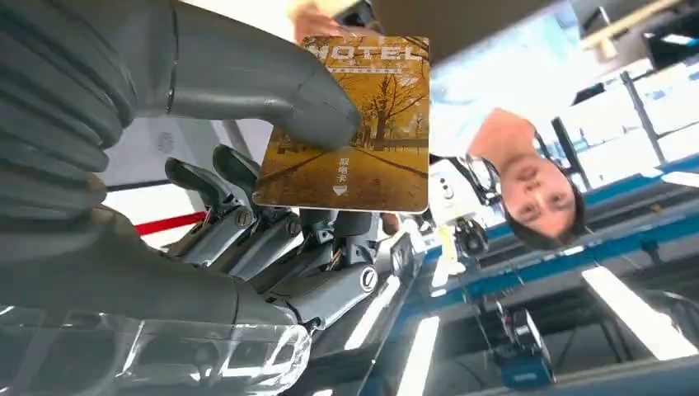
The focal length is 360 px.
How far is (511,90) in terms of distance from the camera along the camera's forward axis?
81.5 cm

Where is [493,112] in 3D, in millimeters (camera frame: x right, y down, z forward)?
(347, -213, 858)

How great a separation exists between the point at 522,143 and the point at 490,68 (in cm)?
18.8

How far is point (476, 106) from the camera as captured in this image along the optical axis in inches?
33.19

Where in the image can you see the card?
[383, 153]

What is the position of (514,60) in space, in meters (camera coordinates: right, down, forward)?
(0.361, -0.306, 0.775)

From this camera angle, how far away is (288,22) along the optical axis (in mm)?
554

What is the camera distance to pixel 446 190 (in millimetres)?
2060

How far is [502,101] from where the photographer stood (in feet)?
2.74

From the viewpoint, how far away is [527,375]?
1.86 meters

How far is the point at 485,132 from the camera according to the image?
0.87 metres

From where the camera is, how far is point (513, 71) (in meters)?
0.79
